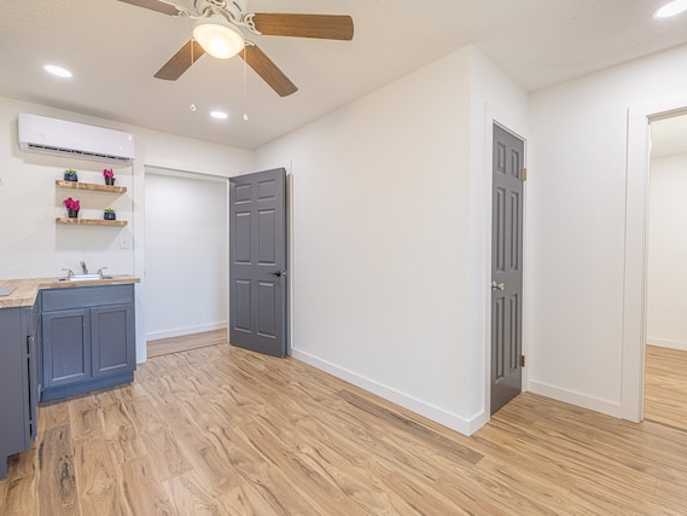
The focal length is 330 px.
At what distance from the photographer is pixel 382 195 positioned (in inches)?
110

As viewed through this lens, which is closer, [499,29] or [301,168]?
[499,29]

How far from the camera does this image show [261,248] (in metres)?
4.00

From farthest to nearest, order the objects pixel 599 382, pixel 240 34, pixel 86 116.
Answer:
1. pixel 86 116
2. pixel 599 382
3. pixel 240 34

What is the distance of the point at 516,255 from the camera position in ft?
8.99

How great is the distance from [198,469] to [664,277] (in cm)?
536

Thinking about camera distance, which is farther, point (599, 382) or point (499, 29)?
point (599, 382)

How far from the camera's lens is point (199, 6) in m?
1.53

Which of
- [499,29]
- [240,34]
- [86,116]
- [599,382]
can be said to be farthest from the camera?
[86,116]

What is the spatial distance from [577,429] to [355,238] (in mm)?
2185

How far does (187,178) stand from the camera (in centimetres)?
483

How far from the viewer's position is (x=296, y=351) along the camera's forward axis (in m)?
3.82

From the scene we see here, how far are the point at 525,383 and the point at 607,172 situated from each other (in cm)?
183

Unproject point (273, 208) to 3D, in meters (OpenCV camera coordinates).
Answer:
(-0.80, -0.57, 3.87)

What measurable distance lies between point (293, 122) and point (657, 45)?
299 centimetres

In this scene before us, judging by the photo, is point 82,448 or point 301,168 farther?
point 301,168

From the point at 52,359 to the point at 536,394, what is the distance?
402 centimetres

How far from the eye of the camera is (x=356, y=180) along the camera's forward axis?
305cm

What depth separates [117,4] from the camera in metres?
1.89

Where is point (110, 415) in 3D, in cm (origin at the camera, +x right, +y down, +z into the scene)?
(-175, 118, 258)

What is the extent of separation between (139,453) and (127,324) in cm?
144

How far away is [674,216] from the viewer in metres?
3.94

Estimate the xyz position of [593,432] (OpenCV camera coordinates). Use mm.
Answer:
(1691, 1173, 2190)
